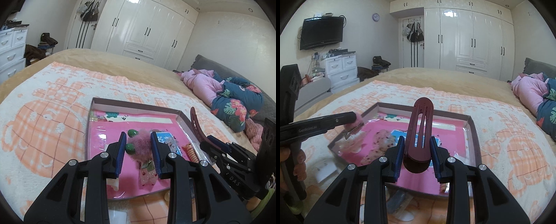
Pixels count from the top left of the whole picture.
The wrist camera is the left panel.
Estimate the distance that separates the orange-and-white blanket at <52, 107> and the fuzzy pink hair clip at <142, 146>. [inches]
9.9 inches
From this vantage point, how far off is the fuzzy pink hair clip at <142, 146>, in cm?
11.3 centimeters
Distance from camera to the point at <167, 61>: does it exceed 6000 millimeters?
No
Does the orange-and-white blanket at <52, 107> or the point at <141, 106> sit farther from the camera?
The point at <141, 106>
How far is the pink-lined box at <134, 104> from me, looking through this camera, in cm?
30.2 centimeters
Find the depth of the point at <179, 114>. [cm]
37.2 centimeters
